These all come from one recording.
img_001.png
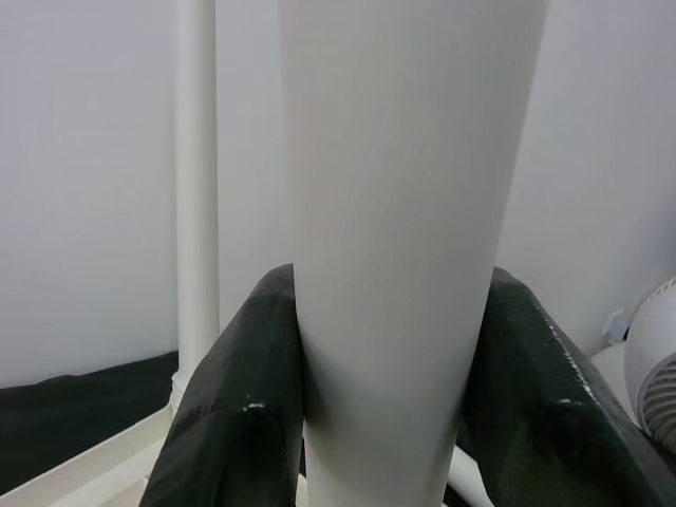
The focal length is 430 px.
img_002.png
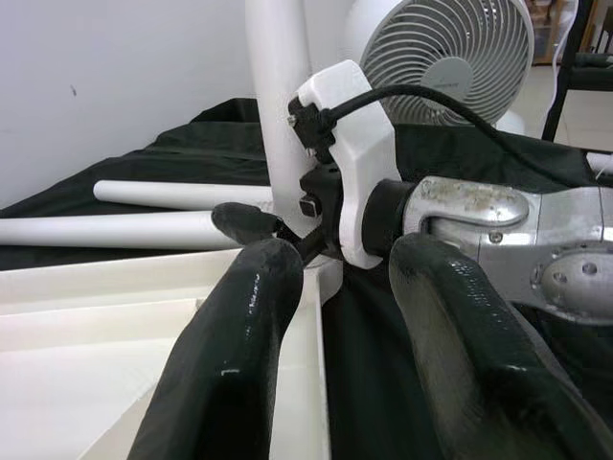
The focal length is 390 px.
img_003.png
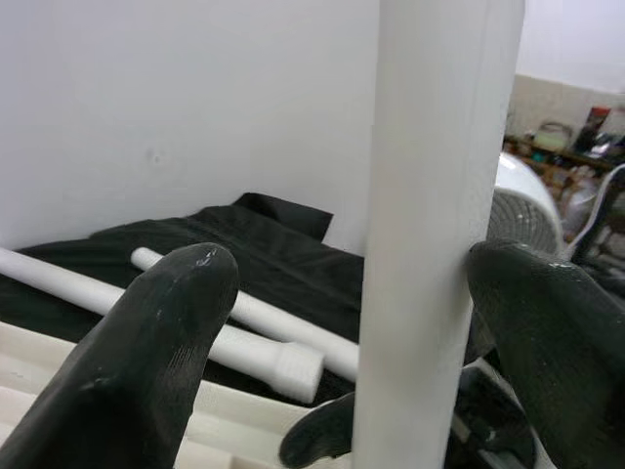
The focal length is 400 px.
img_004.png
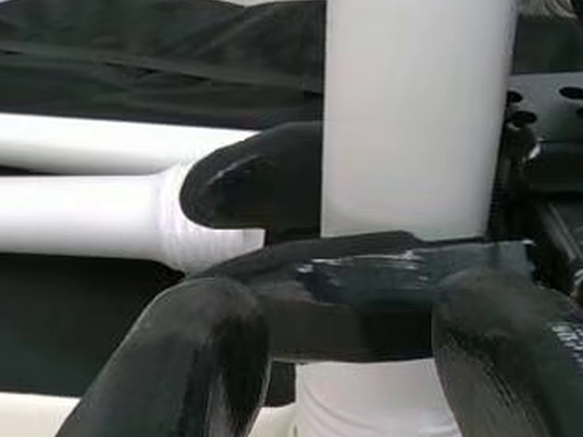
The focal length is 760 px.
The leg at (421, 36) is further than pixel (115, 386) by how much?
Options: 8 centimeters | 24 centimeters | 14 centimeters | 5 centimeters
8 centimeters
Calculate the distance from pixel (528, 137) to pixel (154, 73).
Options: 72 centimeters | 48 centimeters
48 centimeters
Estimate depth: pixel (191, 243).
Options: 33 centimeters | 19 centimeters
33 centimeters
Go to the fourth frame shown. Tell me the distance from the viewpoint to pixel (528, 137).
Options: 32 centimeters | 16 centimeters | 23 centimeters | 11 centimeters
16 centimeters
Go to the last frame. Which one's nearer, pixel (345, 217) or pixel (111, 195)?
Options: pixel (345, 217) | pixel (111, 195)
pixel (345, 217)
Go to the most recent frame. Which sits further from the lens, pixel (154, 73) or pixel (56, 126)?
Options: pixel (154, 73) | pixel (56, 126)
pixel (154, 73)
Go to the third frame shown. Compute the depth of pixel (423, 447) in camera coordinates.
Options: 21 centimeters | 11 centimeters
11 centimeters
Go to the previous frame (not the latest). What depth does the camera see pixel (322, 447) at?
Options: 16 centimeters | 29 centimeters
16 centimeters
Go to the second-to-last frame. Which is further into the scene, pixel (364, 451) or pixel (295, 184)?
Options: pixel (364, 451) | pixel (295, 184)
pixel (295, 184)
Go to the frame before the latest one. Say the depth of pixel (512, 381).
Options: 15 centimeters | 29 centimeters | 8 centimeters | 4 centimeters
8 centimeters
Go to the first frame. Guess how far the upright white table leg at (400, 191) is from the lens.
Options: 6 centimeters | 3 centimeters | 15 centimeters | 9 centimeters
6 centimeters
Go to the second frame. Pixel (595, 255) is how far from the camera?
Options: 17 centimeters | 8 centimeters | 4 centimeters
17 centimeters
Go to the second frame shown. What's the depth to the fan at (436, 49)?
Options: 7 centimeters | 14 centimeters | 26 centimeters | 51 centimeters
51 centimeters
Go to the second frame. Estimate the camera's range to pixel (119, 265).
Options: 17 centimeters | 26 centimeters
26 centimeters
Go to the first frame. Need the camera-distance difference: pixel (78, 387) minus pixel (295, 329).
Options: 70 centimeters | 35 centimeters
35 centimeters
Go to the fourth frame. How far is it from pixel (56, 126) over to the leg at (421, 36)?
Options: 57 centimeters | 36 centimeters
36 centimeters
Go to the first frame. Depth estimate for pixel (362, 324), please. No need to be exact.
6 centimeters
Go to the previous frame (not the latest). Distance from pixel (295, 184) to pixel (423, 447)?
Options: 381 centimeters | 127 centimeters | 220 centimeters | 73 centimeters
73 centimeters
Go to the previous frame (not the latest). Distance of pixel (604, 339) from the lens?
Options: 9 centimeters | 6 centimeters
6 centimeters
